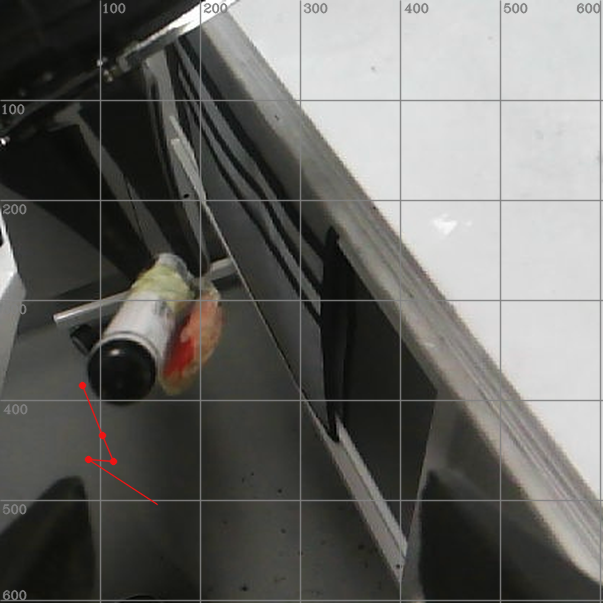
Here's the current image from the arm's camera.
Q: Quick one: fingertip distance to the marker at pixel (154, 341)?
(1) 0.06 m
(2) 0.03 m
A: (1)
